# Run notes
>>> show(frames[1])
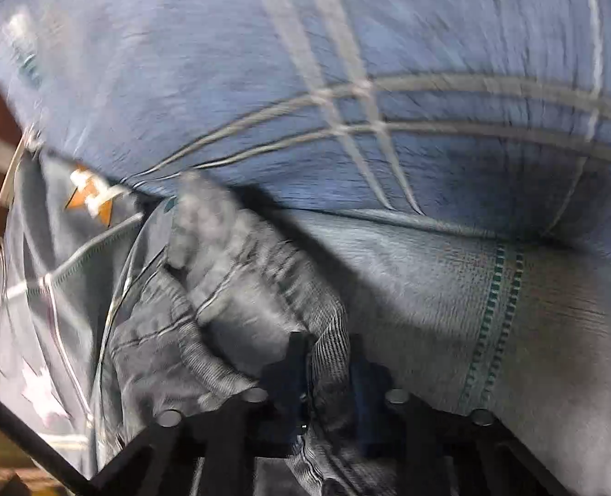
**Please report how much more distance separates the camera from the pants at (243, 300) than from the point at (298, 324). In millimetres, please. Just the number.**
20

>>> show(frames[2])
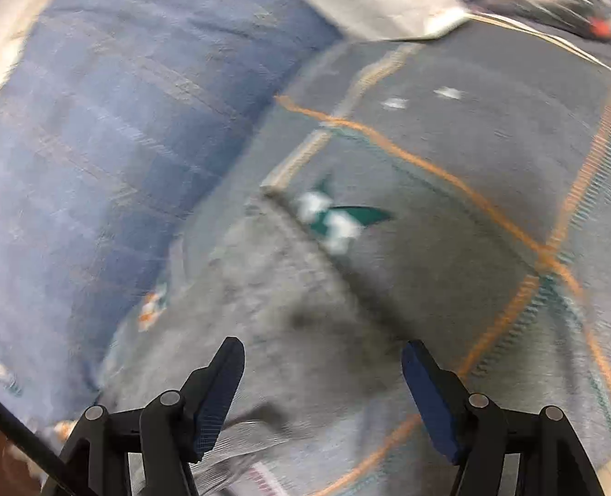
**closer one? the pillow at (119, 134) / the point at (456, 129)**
point at (456, 129)

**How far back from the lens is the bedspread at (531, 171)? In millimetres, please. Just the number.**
130

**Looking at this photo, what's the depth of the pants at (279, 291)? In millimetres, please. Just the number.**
203

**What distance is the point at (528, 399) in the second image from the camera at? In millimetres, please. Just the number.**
93

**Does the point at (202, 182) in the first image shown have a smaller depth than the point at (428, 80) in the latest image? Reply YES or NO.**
YES.

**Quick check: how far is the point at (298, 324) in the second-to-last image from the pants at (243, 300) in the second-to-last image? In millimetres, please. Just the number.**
37

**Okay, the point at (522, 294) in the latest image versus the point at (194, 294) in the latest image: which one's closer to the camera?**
point at (522, 294) in the latest image

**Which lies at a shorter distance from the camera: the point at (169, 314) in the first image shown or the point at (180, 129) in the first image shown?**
point at (180, 129) in the first image shown

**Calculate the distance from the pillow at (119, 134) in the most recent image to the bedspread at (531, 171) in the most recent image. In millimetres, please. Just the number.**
432

